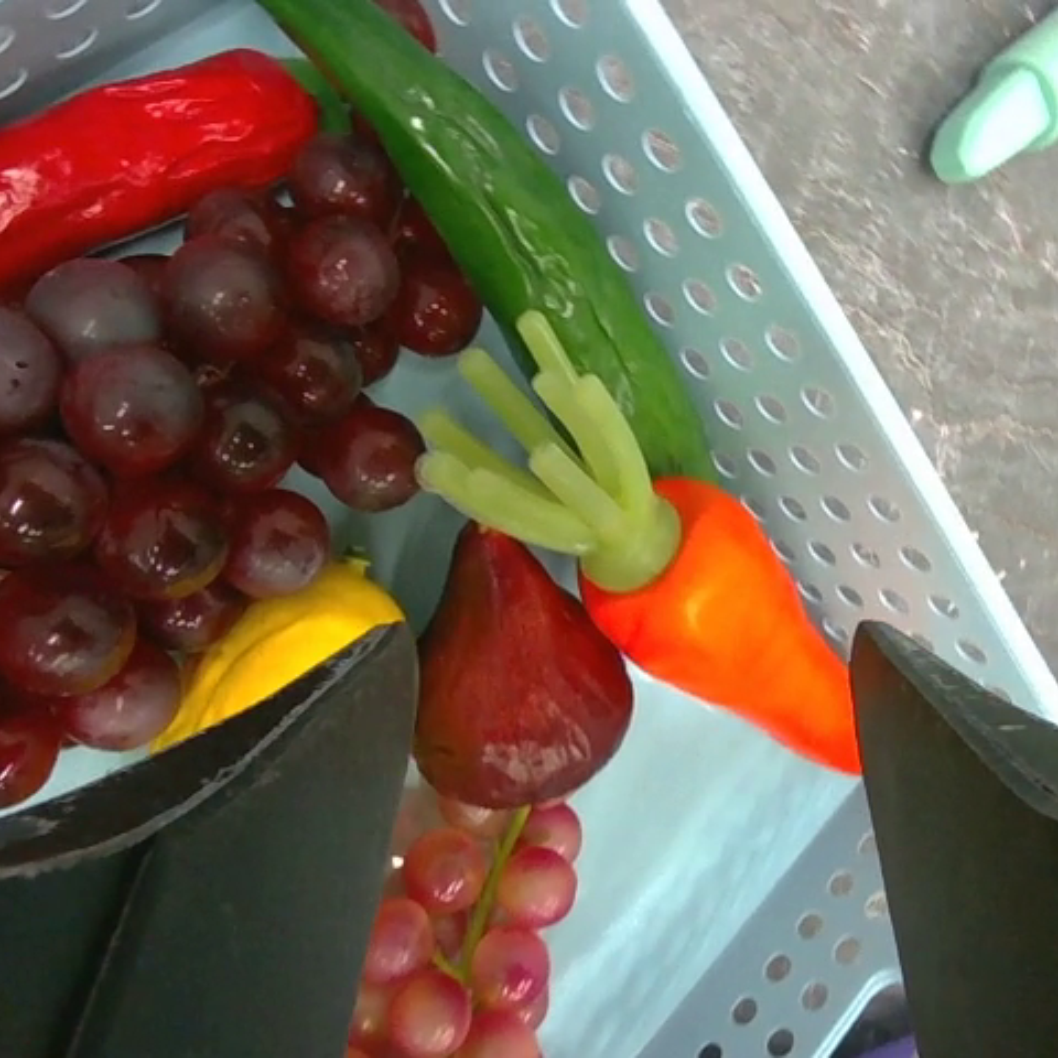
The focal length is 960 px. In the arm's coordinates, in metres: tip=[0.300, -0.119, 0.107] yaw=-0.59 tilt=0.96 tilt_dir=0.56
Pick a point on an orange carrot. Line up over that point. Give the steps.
Orange carrot: pixel (721, 605)
Spot straight below the gripper: (509, 616)
Error right in the picture ≈ 0.039 m
Error up in the picture ≈ 0.002 m
Picture right, in the arm's axes = (cos(yaw), sin(yaw)) = (cos(-0.59), sin(-0.59)) = (0.831, -0.556)
Picture up, in the arm's axes = (-sin(yaw), cos(yaw)) = (0.556, 0.831)
Move = error right × picture right + error up × picture up = 0.039 × (0.831, -0.556) + 0.002 × (0.556, 0.831) = (0.034, -0.020) m
Target = tip + move = (0.300, -0.119) + (0.034, -0.020) = (0.334, -0.139) m
Distance to move = √(0.034² + (-0.020)²) = 0.039 m
Lined up already (within 0.02 m)? 0.039 ≥ 0.02, so no
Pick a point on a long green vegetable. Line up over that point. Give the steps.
Long green vegetable: pixel (512, 199)
Spot straight below the gripper: (509, 616)
Error right in the picture ≈ -0.005 m
Error up in the picture ≈ 0.079 m
Picture right, in the arm's axes = (cos(yaw), sin(yaw)) = (cos(-0.59), sin(-0.59)) = (0.831, -0.556)
Picture up, in the arm's axes = (-sin(yaw), cos(yaw)) = (0.556, 0.831)
Move = error right × picture right + error up × picture up = -0.005 × (0.831, -0.556) + 0.079 × (0.556, 0.831) = (0.040, 0.068) m
Target = tip + move = (0.300, -0.119) + (0.040, 0.068) = (0.340, -0.051) m
Distance to move = √(0.040² + 0.068²) = 0.079 m
Lined up already (within 0.02 m)? 0.079 ≥ 0.02, so no
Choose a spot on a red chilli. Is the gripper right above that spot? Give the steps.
Red chilli: pixel (25, 175)
Spot straight below the gripper: (509, 616)
Error right in the picture ≈ -0.081 m
Error up in the picture ≈ 0.080 m
Picture right, in the arm's axes = (cos(yaw), sin(yaw)) = (cos(-0.59), sin(-0.59)) = (0.831, -0.556)
Picture up, in the arm's axes = (-sin(yaw), cos(yaw)) = (0.556, 0.831)
Move = error right × picture right + error up × picture up = -0.081 × (0.831, -0.556) + 0.080 × (0.556, 0.831) = (-0.023, 0.112) m
Target = tip + move = (0.300, -0.119) + (-0.023, 0.112) = (0.277, -0.007) m
Distance to move = √((-0.023)² + 0.112²) = 0.114 m
Lined up (within 0.02 m)? 0.114 ≥ 0.02, so no
